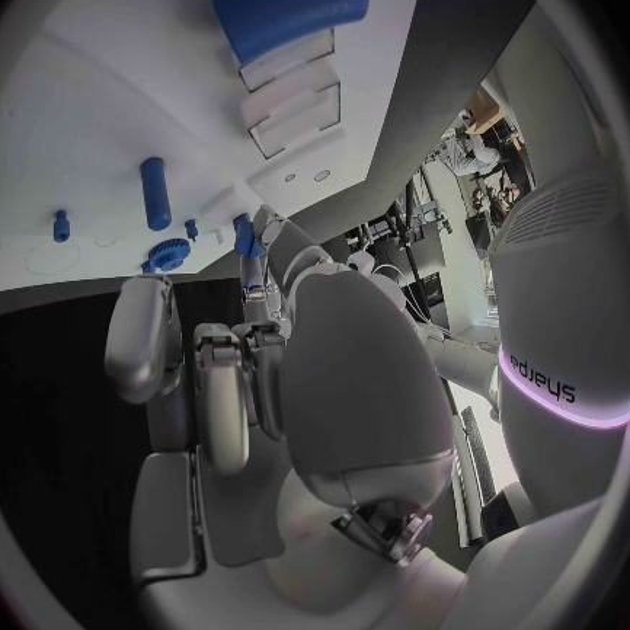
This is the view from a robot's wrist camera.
Question: At what distance from the camera does the spot at pixel (323,182) appear?
Answer: approximately 25.4 cm

Question: Estimate, in the real 3D scene, the distance from the spot at pixel (427,146) to the spot at pixel (338,200).
Answer: approximately 19.1 cm

Question: Between the spot at pixel (319,179) and the spot at pixel (278,165), which is at greater depth?
Answer: the spot at pixel (319,179)

Question: I need to know: is the spot at pixel (297,149) over 8 cm from the camera?
Answer: yes

Question: Distance from camera to the spot at pixel (271,162): does it exceed 12 cm?
Answer: yes

Question: need distance the spot at pixel (271,162) to the spot at pixel (319,179)
Answer: approximately 9.2 cm

